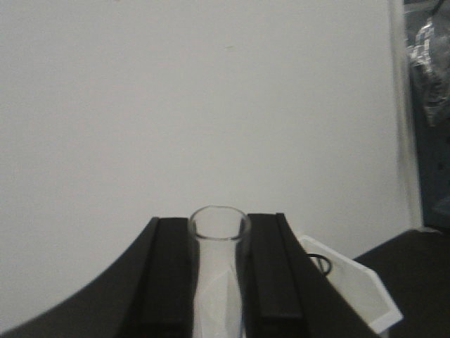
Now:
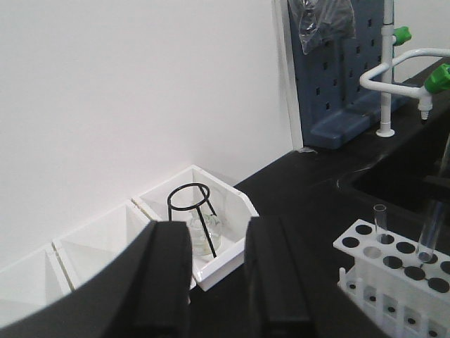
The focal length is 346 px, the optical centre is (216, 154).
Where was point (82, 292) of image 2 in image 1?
on the gripper
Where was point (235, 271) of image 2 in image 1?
out of view
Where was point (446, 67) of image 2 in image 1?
out of view
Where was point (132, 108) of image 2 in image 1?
[254, 169]
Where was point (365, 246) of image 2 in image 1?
out of view
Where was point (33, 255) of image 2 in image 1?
hidden
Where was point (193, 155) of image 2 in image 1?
[305, 222]
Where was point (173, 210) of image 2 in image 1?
hidden
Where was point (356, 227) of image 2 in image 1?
out of view
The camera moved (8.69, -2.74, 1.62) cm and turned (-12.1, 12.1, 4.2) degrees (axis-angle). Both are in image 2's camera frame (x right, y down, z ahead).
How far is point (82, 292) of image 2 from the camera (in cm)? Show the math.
Match in image 1: it moves with the camera, so can't triangulate
Depth by eye ≈ 7.5 cm
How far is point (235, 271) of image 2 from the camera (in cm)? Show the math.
Match in image 1: out of view, so can't triangulate
Depth by eye ≈ 63.0 cm
